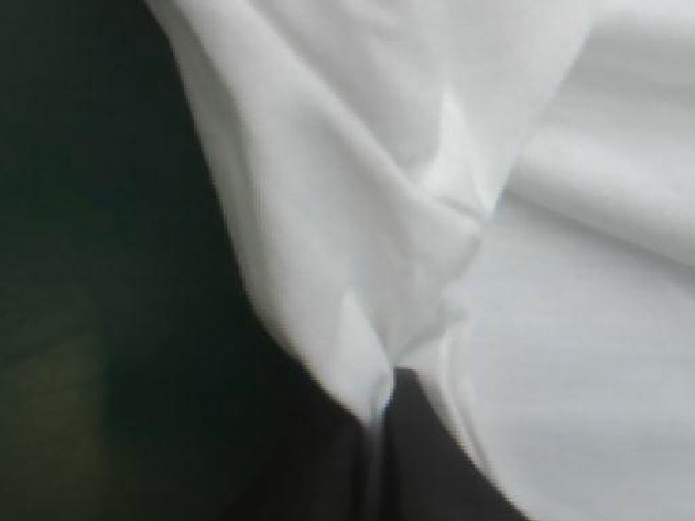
The point at (460, 53) appears at a camera distance of 126 mm.
From where the picture was taken, the point at (491, 348) is about 123 mm away.
The distance from the point at (131, 445) to the point at (509, 313) is 72 mm.
Looking through the camera, the point at (23, 162) is about 119 mm away.
From the lens, the point at (2, 174) is about 119 mm away.
The distance between the lens and the point at (509, 313) is 123 mm.
The picture puts the point at (131, 445) at a depth of 123 mm.
